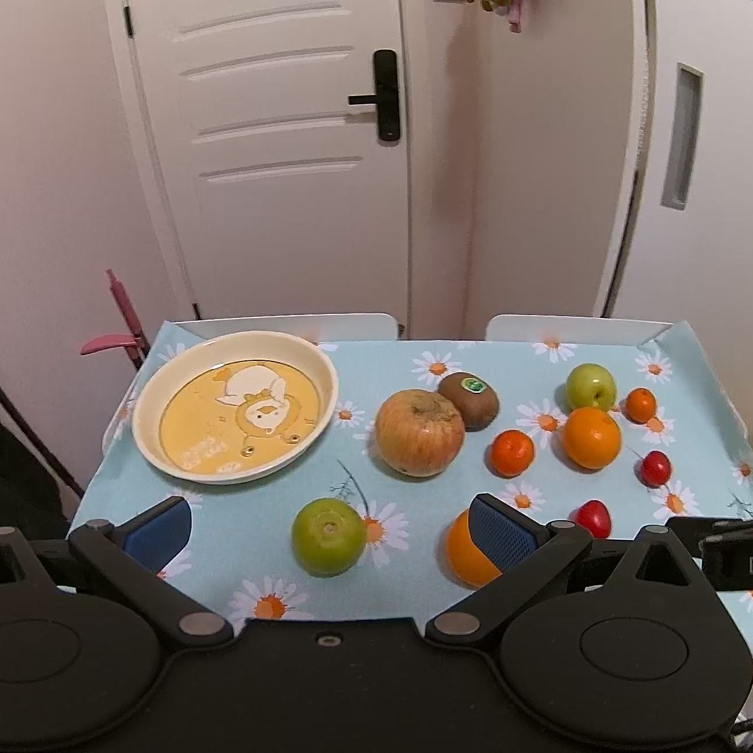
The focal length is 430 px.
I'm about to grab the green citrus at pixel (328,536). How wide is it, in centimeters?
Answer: approx. 5 centimeters
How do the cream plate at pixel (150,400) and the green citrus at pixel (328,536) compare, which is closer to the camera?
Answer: the green citrus
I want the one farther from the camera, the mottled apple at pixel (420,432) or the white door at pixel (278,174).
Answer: the white door
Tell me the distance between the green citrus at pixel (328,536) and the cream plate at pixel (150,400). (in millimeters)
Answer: approx. 249 millimeters
